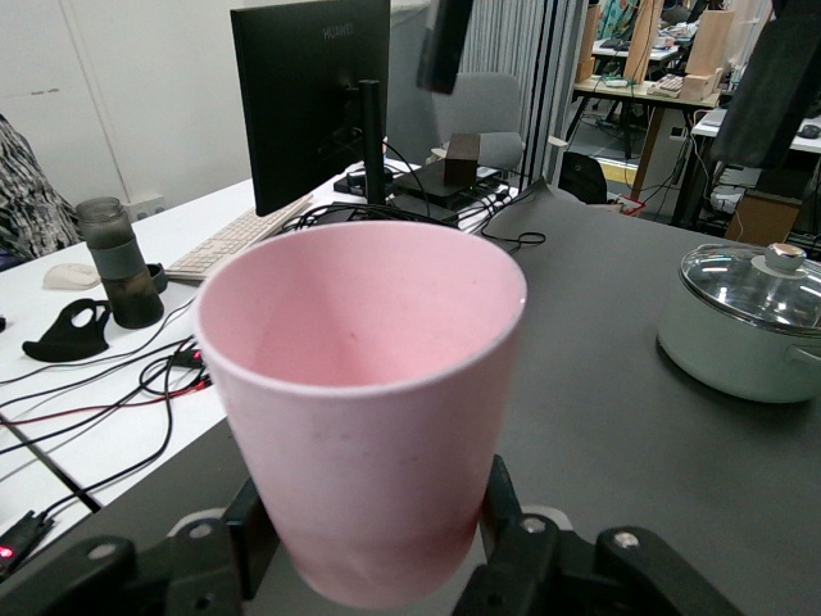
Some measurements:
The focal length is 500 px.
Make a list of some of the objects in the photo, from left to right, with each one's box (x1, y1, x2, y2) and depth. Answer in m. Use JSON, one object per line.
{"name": "black face mask", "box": [22, 299, 110, 363], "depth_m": 0.811}
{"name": "white computer mouse", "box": [44, 263, 100, 290], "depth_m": 0.965}
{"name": "dark water bottle", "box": [76, 198, 164, 329], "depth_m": 0.759}
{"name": "white keyboard", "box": [165, 194, 313, 281], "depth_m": 1.121}
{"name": "black computer monitor", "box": [231, 0, 390, 216], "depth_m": 0.878}
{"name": "gray office chair", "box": [434, 72, 525, 169], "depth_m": 2.205}
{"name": "brown box", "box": [444, 133, 480, 186], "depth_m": 1.250}
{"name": "white keyboard", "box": [648, 74, 684, 98], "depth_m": 2.398}
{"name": "white pot", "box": [658, 246, 821, 403], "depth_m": 0.641}
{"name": "brown box", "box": [679, 69, 724, 101], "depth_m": 2.269}
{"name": "brown box", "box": [725, 191, 802, 246], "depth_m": 2.414}

